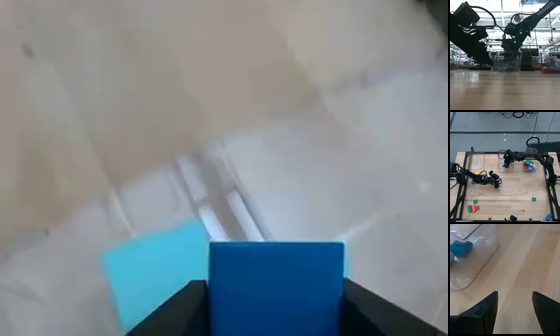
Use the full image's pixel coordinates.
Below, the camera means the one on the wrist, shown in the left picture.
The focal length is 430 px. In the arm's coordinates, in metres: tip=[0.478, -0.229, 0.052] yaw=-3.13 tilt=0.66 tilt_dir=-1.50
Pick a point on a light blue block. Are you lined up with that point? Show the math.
Light blue block: pixel (154, 271)
Going straight down, the gripper lands at: (268, 298)
Offset right in the image ≈ -0.036 m
Offset up in the image ≈ 0.013 m
Image right, in the arm's axes = (cos(yaw), sin(yaw)) = (cos(-3.13), sin(-3.13)) = (-1.000, -0.012)
Image up, in the arm's axes = (-sin(yaw), cos(yaw)) = (0.012, -1.000)
Move = offset right × image right + offset up × image up = -0.036 × (-1.000, -0.012) + 0.013 × (0.012, -1.000) = (0.036, -0.013) m
New position = tip + move = (0.478, -0.229) + (0.036, -0.013) = (0.514, -0.242) m
Distance to move = √(0.036² + (-0.013)²) = 0.038 m
Lined up (within 0.02 m)? 0.038 ≥ 0.02, so no
